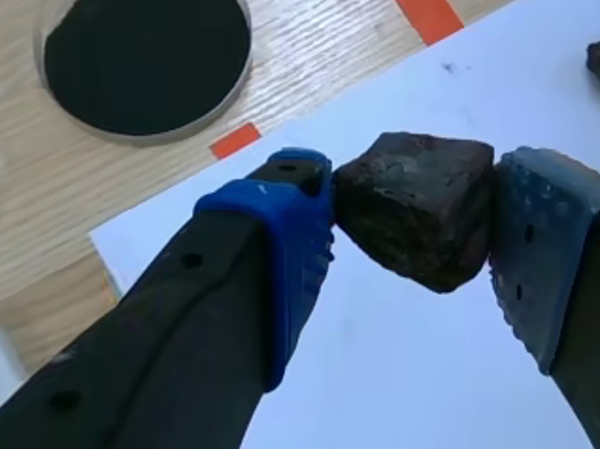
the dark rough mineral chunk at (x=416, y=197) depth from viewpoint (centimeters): 13.5
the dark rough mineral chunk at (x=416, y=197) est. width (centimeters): 3.0
